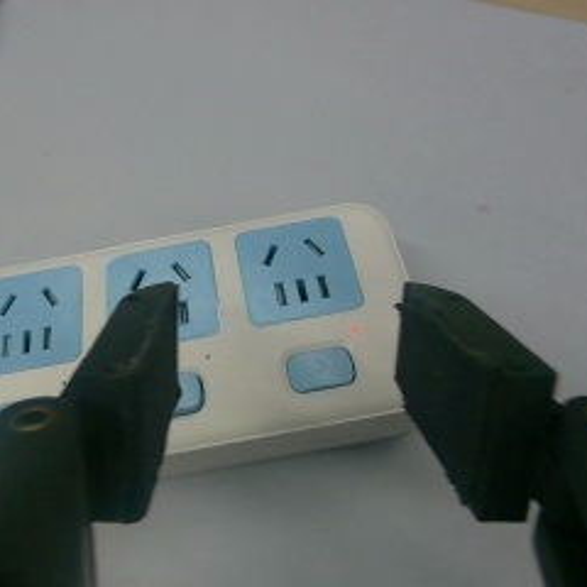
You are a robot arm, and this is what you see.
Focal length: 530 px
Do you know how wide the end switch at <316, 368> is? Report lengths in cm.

1.1 cm wide.

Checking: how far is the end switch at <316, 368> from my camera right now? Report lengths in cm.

About 14.5 cm from the camera.

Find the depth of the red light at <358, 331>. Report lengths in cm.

I'd say 14.9 cm.

